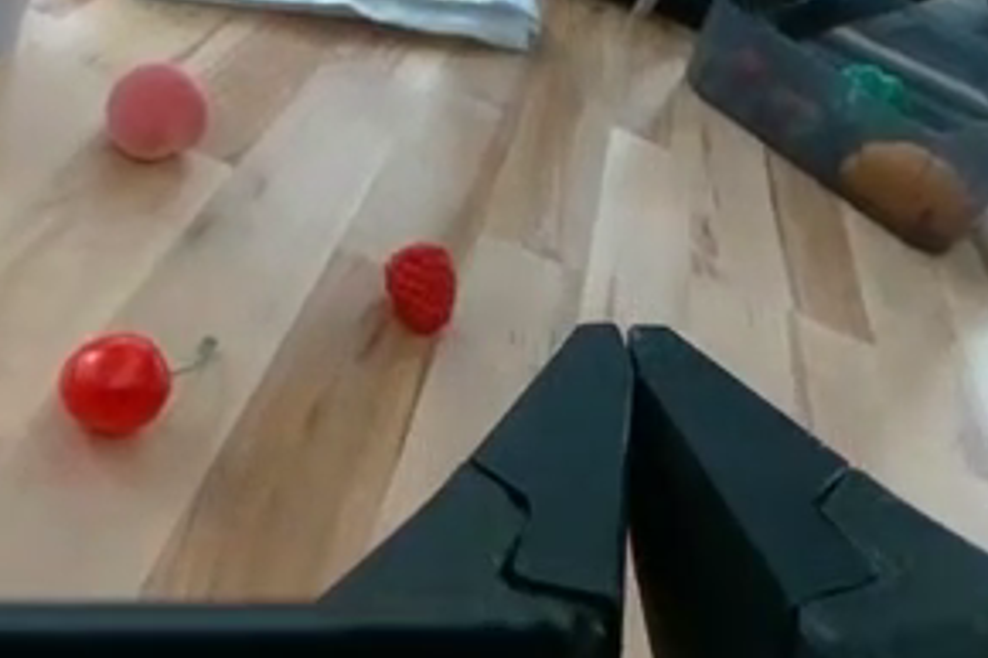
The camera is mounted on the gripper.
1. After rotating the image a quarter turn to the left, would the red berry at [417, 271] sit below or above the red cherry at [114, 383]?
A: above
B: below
A
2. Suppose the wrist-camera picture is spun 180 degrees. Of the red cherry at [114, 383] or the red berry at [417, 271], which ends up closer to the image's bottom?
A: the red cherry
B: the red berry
B
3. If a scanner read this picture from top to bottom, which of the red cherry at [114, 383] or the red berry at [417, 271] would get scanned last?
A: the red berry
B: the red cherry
B
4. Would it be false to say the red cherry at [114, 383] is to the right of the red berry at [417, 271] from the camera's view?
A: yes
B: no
A
